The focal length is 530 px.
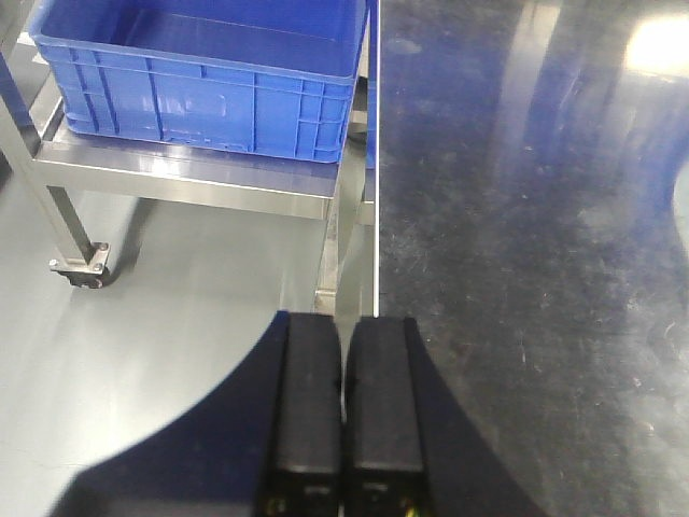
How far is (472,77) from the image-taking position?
0.357 metres

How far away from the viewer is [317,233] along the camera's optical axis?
1.278 metres

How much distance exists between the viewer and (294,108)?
2.449ft

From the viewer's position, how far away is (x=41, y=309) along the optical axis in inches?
42.78

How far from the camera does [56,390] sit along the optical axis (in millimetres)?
1000

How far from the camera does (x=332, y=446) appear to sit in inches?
3.29

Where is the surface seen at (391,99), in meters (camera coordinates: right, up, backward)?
(0.035, 0.085, -0.336)

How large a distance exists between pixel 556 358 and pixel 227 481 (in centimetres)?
20.7

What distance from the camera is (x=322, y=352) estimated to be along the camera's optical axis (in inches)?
4.12

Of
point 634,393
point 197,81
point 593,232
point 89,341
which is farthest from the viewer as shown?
point 89,341

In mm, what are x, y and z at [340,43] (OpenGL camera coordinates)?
(11, 366, -1026)

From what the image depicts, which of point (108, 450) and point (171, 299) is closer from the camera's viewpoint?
point (108, 450)

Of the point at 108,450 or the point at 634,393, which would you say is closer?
the point at 634,393

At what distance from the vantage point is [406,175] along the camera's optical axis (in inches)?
11.68

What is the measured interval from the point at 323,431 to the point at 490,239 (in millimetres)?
207

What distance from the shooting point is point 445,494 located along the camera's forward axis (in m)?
0.069

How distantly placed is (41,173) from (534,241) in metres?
0.738

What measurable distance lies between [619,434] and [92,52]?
0.693 m

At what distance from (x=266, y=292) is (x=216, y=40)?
0.521 meters

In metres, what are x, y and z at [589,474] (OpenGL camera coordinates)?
(0.099, -0.093, -0.211)

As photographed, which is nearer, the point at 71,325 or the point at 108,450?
the point at 108,450

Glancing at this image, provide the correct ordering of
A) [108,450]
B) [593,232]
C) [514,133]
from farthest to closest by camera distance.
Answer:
[108,450]
[514,133]
[593,232]
